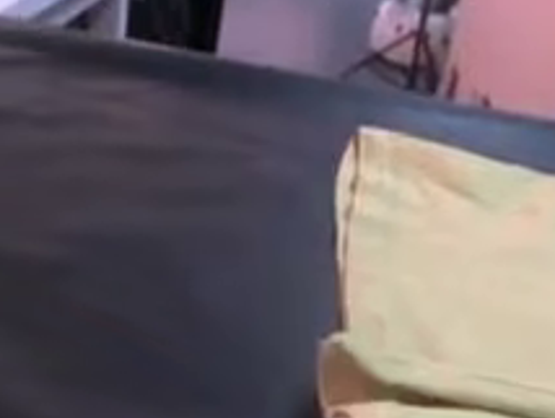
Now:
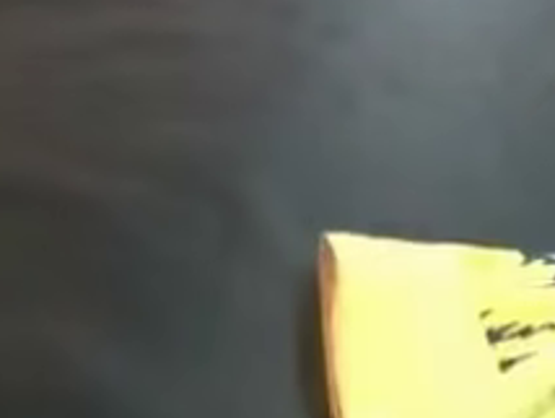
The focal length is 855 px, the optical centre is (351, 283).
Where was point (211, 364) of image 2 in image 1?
[121, 399]
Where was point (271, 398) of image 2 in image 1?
out of view
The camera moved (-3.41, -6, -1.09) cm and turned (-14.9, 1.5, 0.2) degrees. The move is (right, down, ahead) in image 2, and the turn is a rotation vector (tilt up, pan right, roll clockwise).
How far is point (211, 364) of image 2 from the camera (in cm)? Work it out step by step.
Same point in image 1: (121, 399)
Lens distortion: small
With the camera's turn undone = (121, 399) rotated by (14.9, -1.5, -0.2) degrees = (97, 176)
Parallax in y = 176 - 364 = -188 px
Pixels from centre = 176 - 283 = -107 px
Depth = (focal length * move down - pixels from centre * move ahead) / parallax = (855 * (-6) - (-107) * (-1.09)) / (-188) = (-5130 - 116.63) / (-188) = -5246.63 / (-188) = 27.9 cm
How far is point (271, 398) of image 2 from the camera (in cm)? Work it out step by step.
Same point in image 1: out of view, so can't triangulate
Depth by eye: about 27.4 cm
